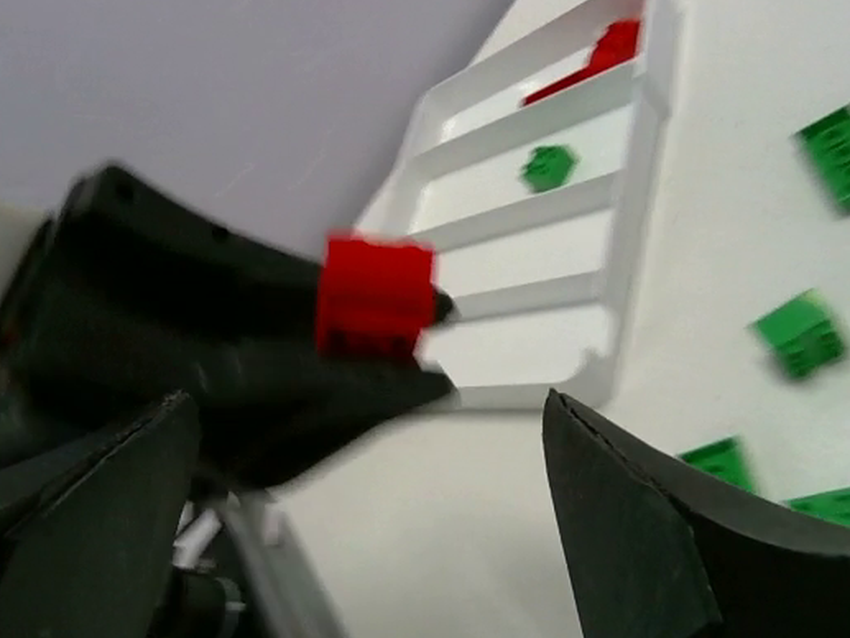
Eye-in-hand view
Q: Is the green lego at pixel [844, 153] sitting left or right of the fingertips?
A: Relative to the end effector, the green lego at pixel [844, 153] falls on the right.
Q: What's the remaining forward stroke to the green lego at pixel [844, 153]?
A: Projected onto the approach axis, the distance from the fingertips to the green lego at pixel [844, 153] comes to 22.1 cm.
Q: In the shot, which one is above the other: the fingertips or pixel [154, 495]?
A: The fingertips appear above pixel [154, 495] in the shot.
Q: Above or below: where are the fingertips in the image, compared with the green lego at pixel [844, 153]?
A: In the image, the fingertips are below the green lego at pixel [844, 153].
